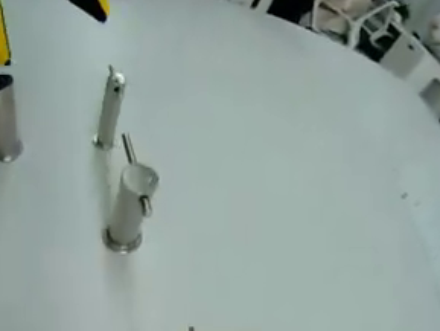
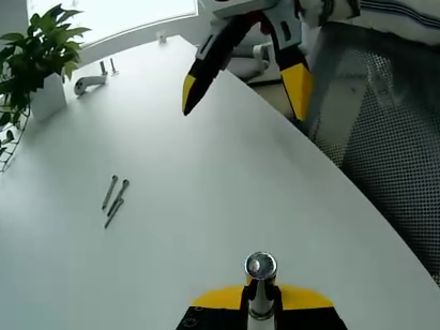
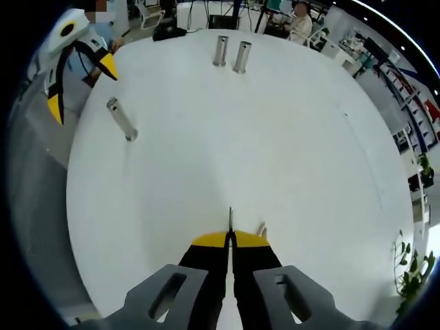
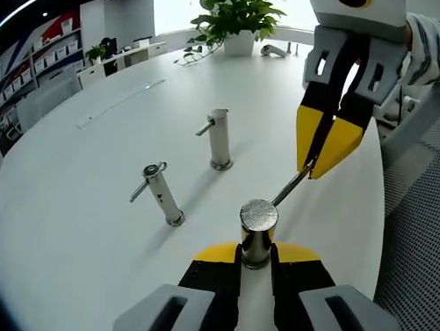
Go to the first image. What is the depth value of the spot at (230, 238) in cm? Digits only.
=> 23.7
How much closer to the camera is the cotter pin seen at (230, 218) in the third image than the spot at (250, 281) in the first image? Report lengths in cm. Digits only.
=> 7.9
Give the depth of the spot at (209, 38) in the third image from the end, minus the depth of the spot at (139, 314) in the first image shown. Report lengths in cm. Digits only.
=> 6.5
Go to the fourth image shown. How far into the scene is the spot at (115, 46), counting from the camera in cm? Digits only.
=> 252.6
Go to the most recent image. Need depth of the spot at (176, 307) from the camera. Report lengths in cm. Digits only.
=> 5.4
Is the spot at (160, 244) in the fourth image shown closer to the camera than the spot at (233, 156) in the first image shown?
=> Yes.
